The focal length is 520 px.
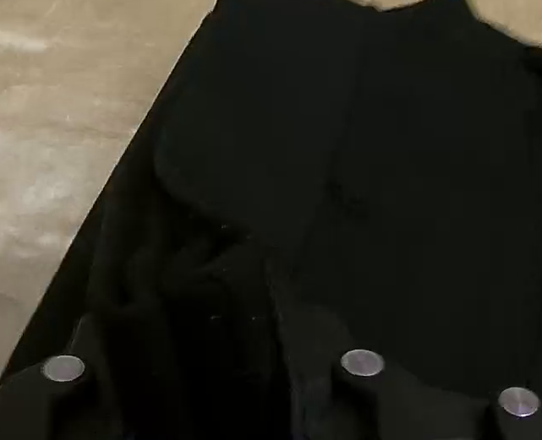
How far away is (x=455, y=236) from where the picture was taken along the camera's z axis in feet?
0.451

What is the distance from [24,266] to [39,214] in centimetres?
2.2

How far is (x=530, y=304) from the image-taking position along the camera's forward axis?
12.3cm

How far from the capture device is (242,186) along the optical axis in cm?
14.1

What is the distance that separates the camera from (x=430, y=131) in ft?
0.517

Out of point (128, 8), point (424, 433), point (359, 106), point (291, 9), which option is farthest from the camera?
point (128, 8)

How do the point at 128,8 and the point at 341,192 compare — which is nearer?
the point at 341,192

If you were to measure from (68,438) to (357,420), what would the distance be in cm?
4.3

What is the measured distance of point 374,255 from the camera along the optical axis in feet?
0.447

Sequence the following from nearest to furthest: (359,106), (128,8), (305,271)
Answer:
(305,271)
(359,106)
(128,8)

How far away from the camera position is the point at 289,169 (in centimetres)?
14.5

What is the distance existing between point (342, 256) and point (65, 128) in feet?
0.414

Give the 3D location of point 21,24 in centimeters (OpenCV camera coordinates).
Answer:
(-13.4, -10.3, 24.1)

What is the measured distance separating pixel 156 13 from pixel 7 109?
87 mm

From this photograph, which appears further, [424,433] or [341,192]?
[341,192]

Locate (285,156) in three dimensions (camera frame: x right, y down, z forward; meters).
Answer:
(0.004, -0.018, 0.147)

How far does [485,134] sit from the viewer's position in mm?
157

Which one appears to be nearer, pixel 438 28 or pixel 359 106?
pixel 359 106

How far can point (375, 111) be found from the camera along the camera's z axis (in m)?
0.159

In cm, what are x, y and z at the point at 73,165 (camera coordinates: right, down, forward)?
(-7.4, -1.9, 18.5)

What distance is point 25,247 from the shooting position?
165 millimetres

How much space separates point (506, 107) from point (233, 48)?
0.322ft

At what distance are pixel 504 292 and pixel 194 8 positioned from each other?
0.193 metres
